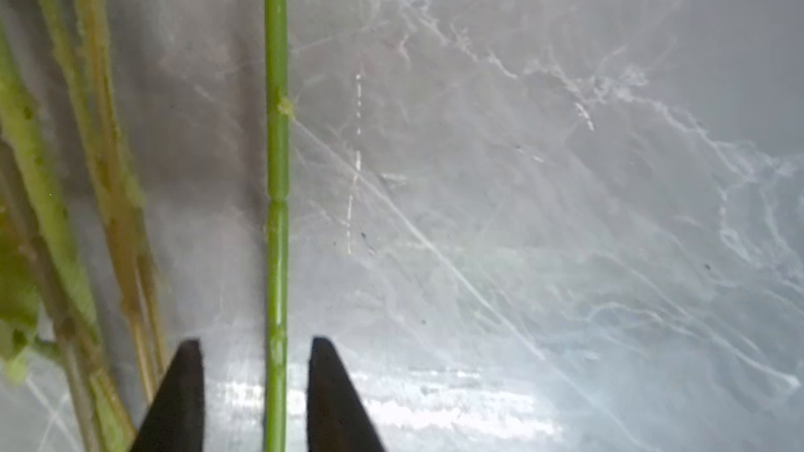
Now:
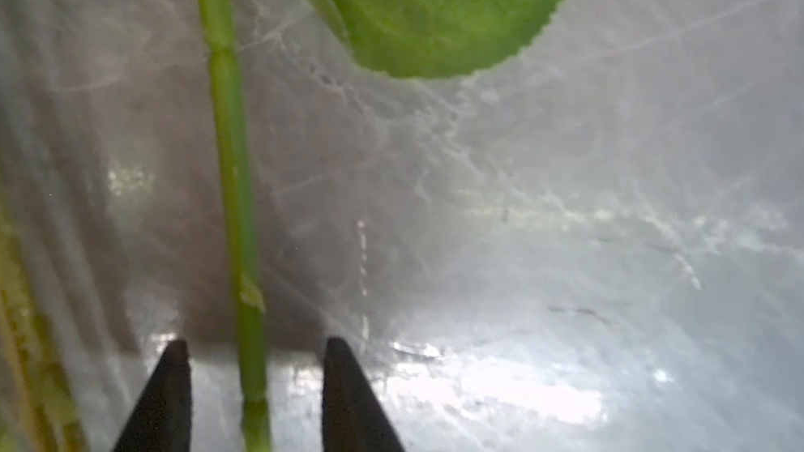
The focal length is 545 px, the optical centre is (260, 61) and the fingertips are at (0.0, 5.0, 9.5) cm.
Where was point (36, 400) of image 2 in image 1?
[104, 203]
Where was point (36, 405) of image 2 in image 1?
[103, 207]
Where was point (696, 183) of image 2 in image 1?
[590, 50]
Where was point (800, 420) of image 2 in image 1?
[659, 230]
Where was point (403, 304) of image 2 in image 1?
[386, 141]
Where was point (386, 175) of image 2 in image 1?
[377, 38]
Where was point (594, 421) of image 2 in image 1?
[522, 234]
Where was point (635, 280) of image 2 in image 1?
[550, 123]
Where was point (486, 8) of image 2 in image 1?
out of view
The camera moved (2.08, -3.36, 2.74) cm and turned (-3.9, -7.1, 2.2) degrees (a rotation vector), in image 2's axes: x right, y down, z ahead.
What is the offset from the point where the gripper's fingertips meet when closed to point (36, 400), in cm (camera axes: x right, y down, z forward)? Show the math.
Match in image 1: (104, 203)
Lens distortion: small
With the camera's turn undone = (104, 203) rotated by (3.9, 7.1, -2.2) degrees = (181, 165)
Shift in y = 165 - 400 = -235 px
Pixels from centre = 165 - 61 = 104 px
Depth = (focal length × move down - pixels from centre × move ahead) / shift = (545 × (-3.36) - 104 × 2.74) / (-235) = (-1831.2 - 284.96) / (-235) = -2116.16 / (-235) = 9.0 cm
Right of the camera ≈ -3.7 cm
Down from the camera ≈ 5.3 cm
Offset = (right, down, depth) - fingertips = (-3.7, 5.3, 9.0) - (0.0, 5.0, 9.5) = (-3.7, 0.3, -0.5) cm
Between the fingers? maybe
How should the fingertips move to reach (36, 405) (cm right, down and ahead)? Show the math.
Match in image 1: (103, 207)
Lens distortion: small
With the camera's turn undone = (103, 207) rotated by (3.9, 7.1, -2.2) degrees = (181, 169)
Shift in y = 169 - 405 = -236 px
Pixels from centre = 169 - 61 = 108 px
Depth = (focal length × move down - pixels from centre × move ahead) / shift = (545 × (-3.36) - 108 × 2.74) / (-236) = (-1831.2 - 295.92) / (-236) = -2127.12 / (-236) = 9.0 cm
Right of the camera ≈ -3.7 cm
Down from the camera ≈ 5.4 cm
Offset = (right, down, depth) - fingertips = (-3.7, 5.4, 9.0) - (0.0, 5.0, 9.5) = (-3.7, 0.4, -0.5) cm
Between the fingers? maybe
